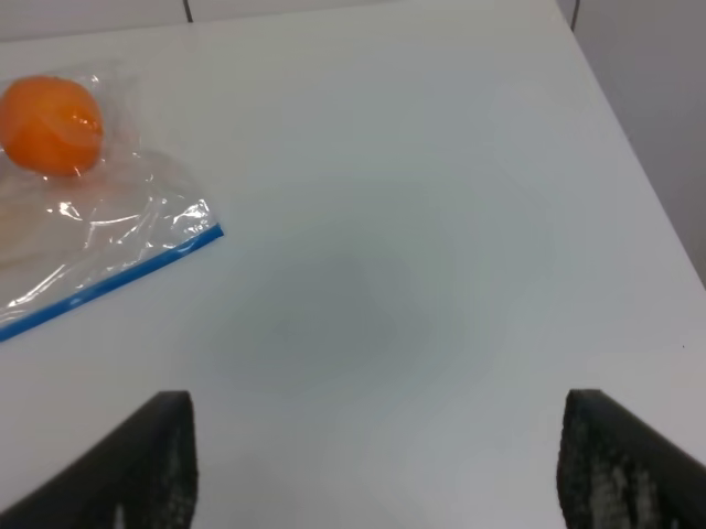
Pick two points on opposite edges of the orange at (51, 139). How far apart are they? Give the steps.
Physical size: about 7.2 cm
Endpoints: (51, 77), (51, 175)
Apparent size = 175 - 77 = 98 px
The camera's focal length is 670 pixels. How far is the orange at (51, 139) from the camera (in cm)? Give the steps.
Distance = focal length * physical size / apparent size = 670 * 7.2 / 98 = 49.2 cm
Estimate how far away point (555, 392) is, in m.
0.411
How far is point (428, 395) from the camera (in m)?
0.412
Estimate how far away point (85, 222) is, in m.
0.503
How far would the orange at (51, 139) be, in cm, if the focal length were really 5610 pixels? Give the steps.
Distance = focal length * physical size / apparent size = 5610 * 7.2 / 98 = 412.2 cm
